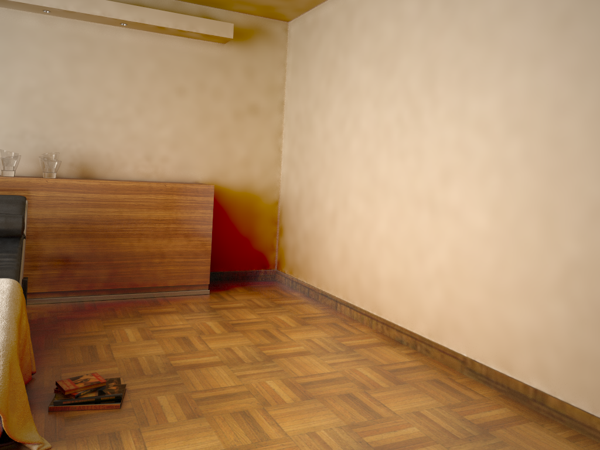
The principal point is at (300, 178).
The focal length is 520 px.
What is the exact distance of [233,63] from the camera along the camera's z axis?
186 inches

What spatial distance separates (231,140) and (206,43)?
0.89 metres

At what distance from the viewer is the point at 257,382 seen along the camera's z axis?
98.6 inches

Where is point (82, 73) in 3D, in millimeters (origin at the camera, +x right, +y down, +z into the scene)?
(-1757, -846, 4176)

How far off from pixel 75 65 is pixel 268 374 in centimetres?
294

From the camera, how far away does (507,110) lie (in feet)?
8.43

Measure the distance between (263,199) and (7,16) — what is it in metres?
2.55

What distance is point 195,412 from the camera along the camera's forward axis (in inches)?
85.2

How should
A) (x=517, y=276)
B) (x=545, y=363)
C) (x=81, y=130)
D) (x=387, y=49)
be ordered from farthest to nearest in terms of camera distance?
(x=81, y=130) → (x=387, y=49) → (x=517, y=276) → (x=545, y=363)

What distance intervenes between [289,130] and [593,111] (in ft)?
9.81

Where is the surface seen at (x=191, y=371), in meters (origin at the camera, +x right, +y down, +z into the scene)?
(-0.55, 0.97, 2.60)

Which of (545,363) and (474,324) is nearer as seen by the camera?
(545,363)

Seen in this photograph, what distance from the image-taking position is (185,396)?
90.7 inches

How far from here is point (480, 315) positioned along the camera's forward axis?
105 inches

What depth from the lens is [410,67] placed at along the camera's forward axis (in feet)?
10.7

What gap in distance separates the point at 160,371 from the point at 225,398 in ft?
1.49

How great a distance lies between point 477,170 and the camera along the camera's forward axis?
2733mm

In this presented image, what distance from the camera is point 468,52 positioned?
9.28 feet

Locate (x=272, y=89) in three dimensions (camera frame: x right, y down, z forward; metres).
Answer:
(-0.26, -0.84, 4.91)

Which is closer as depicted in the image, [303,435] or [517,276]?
[303,435]

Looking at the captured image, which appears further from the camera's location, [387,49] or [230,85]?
[230,85]

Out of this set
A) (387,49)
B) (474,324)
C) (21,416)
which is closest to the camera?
(21,416)

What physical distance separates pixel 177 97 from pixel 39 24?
1.18 metres
